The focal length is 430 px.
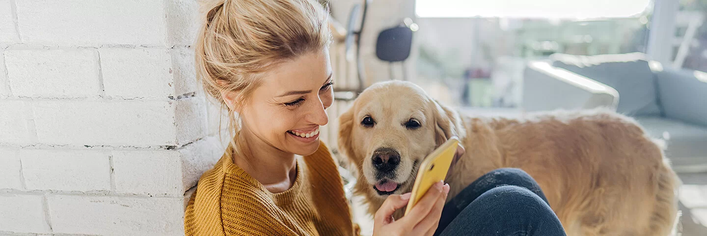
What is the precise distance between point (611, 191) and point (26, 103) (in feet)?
5.73

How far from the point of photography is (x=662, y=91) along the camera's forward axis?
3312mm

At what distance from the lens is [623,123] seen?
1.60 meters

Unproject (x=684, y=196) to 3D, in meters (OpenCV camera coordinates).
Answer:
(1.98, 0.47, 2.59)

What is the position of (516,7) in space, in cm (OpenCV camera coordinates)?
(165, -112, 441)

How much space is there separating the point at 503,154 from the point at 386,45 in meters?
0.93

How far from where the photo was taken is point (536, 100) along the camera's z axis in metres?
3.01

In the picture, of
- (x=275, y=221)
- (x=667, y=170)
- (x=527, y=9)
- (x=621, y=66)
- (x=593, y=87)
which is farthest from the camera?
(x=527, y=9)

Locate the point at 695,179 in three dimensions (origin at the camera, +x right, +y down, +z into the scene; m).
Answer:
(2.26, 0.41, 2.87)

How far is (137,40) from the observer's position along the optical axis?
85 cm

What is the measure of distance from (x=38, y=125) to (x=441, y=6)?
4.03 m

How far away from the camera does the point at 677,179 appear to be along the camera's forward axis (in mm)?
1583

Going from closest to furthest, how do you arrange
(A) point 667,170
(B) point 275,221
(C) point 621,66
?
(B) point 275,221 < (A) point 667,170 < (C) point 621,66

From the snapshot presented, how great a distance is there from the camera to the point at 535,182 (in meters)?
1.22

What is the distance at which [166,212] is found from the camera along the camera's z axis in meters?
0.91

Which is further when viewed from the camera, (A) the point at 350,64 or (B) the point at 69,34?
(A) the point at 350,64

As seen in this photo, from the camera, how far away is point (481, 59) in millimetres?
4641

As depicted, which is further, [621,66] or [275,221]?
[621,66]

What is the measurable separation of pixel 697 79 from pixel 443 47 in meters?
2.18

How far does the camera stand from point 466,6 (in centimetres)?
444

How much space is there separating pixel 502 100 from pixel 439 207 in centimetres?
419

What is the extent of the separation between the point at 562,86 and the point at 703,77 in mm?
1213
